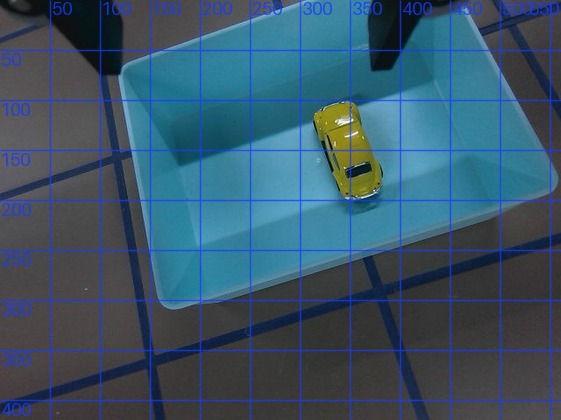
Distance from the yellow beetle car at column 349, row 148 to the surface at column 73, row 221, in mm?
320 millimetres
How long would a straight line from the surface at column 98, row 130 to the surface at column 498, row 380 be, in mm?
It's about 504 millimetres.
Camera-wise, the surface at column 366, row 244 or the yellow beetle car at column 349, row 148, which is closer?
The surface at column 366, row 244 sits closer.
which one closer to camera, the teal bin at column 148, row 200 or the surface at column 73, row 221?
Going with the teal bin at column 148, row 200.
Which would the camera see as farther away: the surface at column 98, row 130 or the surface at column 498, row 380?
It would be the surface at column 98, row 130.
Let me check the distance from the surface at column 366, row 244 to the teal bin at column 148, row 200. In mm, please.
188 millimetres
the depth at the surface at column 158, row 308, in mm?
The depth is 426 millimetres.
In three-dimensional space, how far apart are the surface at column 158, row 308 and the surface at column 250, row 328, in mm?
Just about 100 millimetres.
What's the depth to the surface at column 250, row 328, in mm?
The depth is 407 millimetres.
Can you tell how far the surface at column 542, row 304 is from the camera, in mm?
376 millimetres from the camera.
